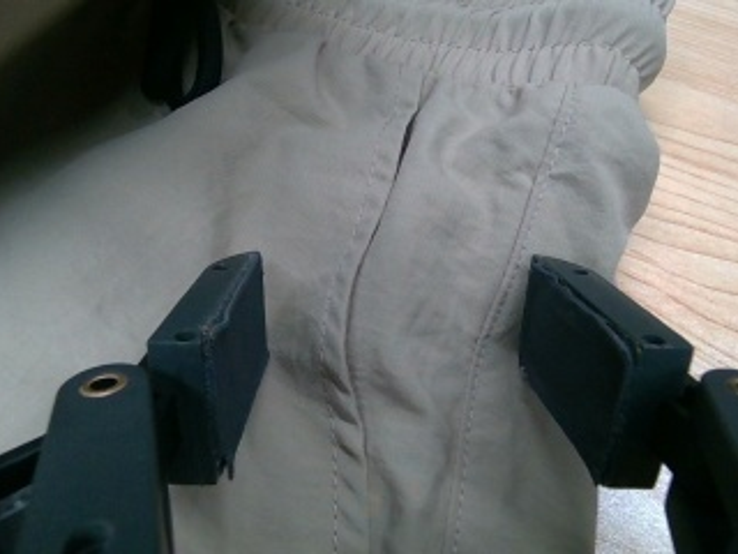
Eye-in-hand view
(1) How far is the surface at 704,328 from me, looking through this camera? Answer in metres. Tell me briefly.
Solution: 0.114 m or so.
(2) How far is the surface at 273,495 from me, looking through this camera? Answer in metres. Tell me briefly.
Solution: 0.087 m or so.
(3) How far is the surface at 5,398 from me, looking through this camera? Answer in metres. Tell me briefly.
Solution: 0.094 m or so.
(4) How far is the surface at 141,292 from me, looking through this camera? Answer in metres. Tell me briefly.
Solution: 0.102 m or so.
